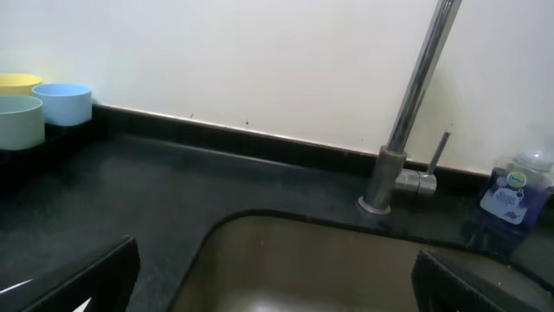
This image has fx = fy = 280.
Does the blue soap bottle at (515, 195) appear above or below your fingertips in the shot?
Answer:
Above.
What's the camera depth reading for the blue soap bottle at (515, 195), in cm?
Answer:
Approx. 39.0 centimetres.
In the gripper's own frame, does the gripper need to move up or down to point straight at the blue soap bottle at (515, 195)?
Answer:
Down.
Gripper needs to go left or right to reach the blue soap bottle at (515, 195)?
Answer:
Right.
